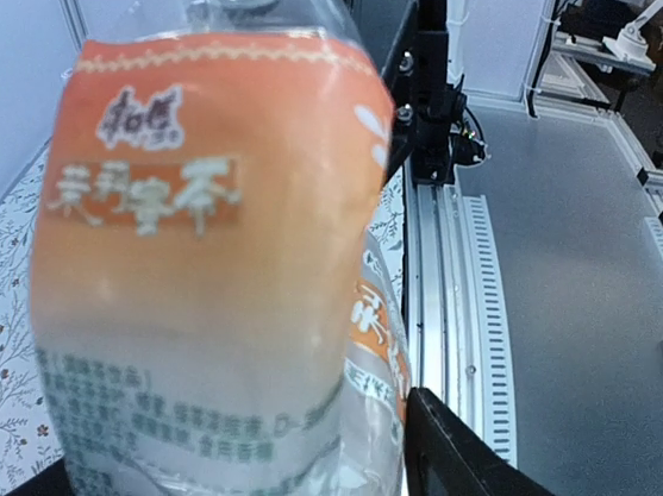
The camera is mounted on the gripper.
Prompt: Operator question: how far should I jog the arm left/right and up/down to center on the bottle? In centimeters, please. Return JSON. Use signs: + is left and up.
Response: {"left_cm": 0.6, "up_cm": 7.0}

